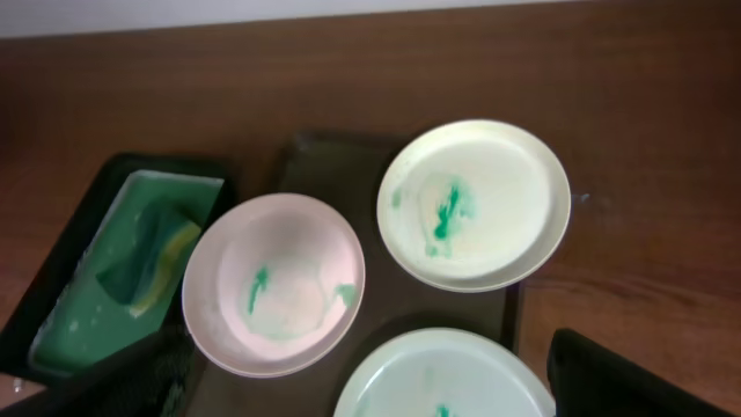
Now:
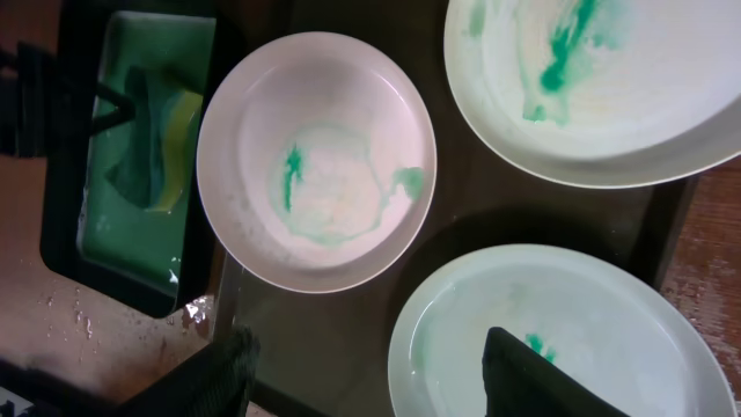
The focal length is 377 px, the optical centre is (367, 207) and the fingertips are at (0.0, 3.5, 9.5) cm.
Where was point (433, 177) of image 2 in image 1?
[361, 289]
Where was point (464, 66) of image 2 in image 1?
[389, 224]
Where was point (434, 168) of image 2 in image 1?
[363, 283]
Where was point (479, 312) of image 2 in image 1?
[403, 392]
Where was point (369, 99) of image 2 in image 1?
[323, 239]
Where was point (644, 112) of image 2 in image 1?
[492, 251]
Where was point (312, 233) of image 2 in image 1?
[267, 332]
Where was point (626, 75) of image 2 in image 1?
[480, 232]
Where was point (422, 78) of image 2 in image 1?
[360, 227]
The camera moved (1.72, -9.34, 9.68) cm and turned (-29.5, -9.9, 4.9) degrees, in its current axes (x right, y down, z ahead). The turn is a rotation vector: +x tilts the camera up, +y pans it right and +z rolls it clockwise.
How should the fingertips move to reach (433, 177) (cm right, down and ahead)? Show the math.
In image 1: (361, 289)
Lens distortion: small
Corrected for the turn = (361, 289) rotated by (29.5, 9.9, -4.9) degrees = (427, 87)
Shift in y = 87 - 177 = -90 px
Pixels from centre = 87 - 207 = -120 px
Depth = (focal length * move down - pixels from centre * move ahead) / shift = (377 * (-9.34) - (-120) * 9.68) / (-90) = (-3521.18 - (-1161.6)) / (-90) = -2359.58 / (-90) = 26.2 cm
Right of the camera = (x - centre x) * depth / focal length = (433 - 367) * 26.2 / 377 = 4.6 cm
Down from the camera = (y - centre y) * depth / focal length = (177 - 207) * 26.2 / 377 = -2.1 cm
Offset = (right, down, depth) - fingertips = (4.6, -2.1, 26.2) - (0.0, 3.5, 9.5) = (4.6, -5.6, 16.7) cm
Between the fingers? no
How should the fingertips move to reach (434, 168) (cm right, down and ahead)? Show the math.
In image 1: (363, 283)
Lens distortion: small
Corrected for the turn = (363, 283) rotated by (29.5, 9.9, -4.9) degrees = (429, 80)
Shift in y = 80 - 168 = -88 px
Pixels from centre = 80 - 207 = -127 px
Depth = (focal length * move down - pixels from centre * move ahead) / shift = (377 * (-9.34) - (-127) * 9.68) / (-88) = (-3521.18 - (-1229.36)) / (-88) = -2291.82 / (-88) = 26.0 cm
Right of the camera = (x - centre x) * depth / focal length = (434 - 367) * 26.0 / 377 = 4.6 cm
Down from the camera = (y - centre y) * depth / focal length = (168 - 207) * 26.0 / 377 = -2.7 cm
Offset = (right, down, depth) - fingertips = (4.6, -2.7, 26.0) - (0.0, 3.5, 9.5) = (4.6, -6.2, 16.5) cm
Between the fingers? no
